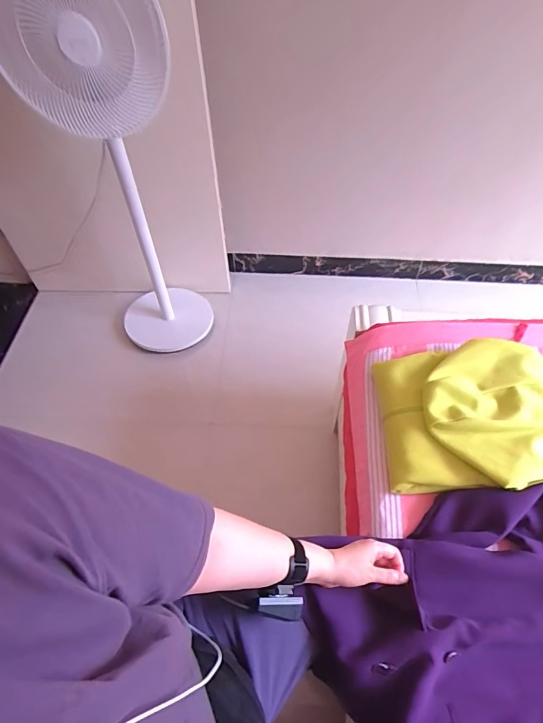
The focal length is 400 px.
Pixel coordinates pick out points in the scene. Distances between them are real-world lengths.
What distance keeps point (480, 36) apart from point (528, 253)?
2.868 ft

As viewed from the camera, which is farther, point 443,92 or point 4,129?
point 4,129

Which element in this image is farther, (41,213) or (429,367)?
(41,213)

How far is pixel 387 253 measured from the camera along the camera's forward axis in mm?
1784

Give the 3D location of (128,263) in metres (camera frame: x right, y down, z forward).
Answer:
(-0.526, -0.326, 1.665)

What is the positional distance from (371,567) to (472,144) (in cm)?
133.8

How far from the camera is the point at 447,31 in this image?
102.0 cm

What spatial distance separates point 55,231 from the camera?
1.600 metres

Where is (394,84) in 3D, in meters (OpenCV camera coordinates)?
(0.312, -0.648, 1.141)

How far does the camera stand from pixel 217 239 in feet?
5.484

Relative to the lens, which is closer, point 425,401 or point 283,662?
point 283,662

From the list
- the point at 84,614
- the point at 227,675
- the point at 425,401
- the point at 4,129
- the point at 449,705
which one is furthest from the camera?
the point at 4,129

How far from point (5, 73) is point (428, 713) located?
1567 mm

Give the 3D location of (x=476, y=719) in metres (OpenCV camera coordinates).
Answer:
(0.284, 0.495, 0.449)

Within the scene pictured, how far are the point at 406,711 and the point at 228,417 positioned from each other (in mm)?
1028

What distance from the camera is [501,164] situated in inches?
55.78

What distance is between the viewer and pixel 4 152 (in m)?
1.419

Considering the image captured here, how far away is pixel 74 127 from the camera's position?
121.3cm

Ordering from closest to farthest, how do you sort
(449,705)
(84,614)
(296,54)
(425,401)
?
(84,614) < (449,705) < (425,401) < (296,54)

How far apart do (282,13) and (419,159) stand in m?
0.706

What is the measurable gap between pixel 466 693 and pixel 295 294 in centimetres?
162.6

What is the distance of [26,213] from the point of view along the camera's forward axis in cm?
158.5

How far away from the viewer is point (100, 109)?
3.908 feet
